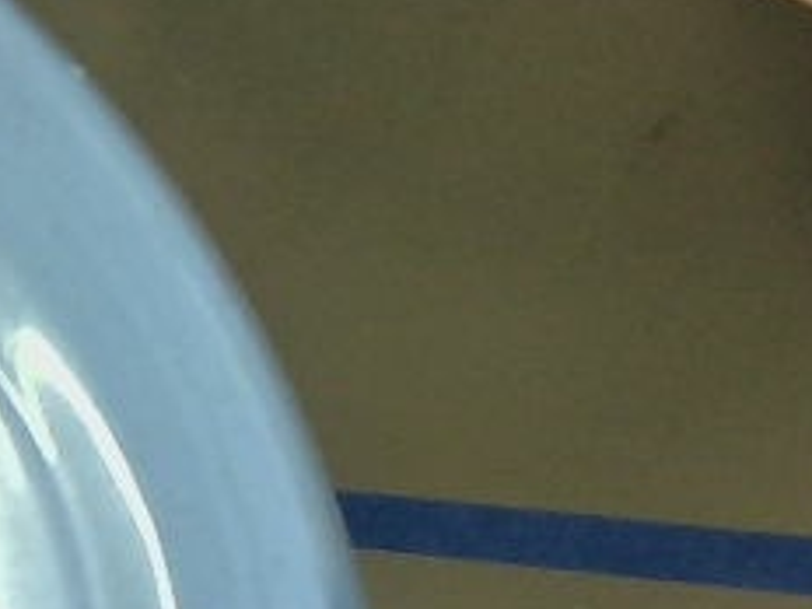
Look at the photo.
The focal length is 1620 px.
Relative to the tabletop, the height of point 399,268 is 0.0cm.
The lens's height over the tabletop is 23.0cm.
